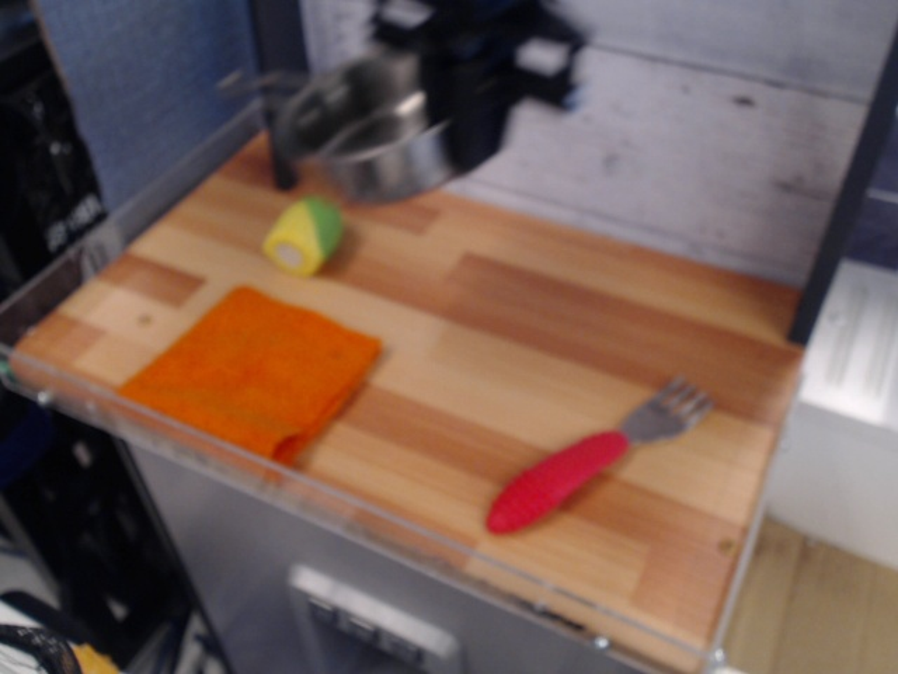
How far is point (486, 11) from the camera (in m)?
0.311
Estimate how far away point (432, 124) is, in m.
0.355
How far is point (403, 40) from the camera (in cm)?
35.0
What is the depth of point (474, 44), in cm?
33.8
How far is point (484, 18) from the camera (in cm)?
31.2
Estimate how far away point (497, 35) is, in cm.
31.0
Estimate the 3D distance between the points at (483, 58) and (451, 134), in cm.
4.6
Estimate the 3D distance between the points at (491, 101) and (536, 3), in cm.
3.9
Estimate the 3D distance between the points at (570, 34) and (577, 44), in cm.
0.6
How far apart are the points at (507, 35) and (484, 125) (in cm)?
3.9
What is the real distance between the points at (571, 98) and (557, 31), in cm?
2.5
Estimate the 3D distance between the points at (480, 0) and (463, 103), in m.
0.041
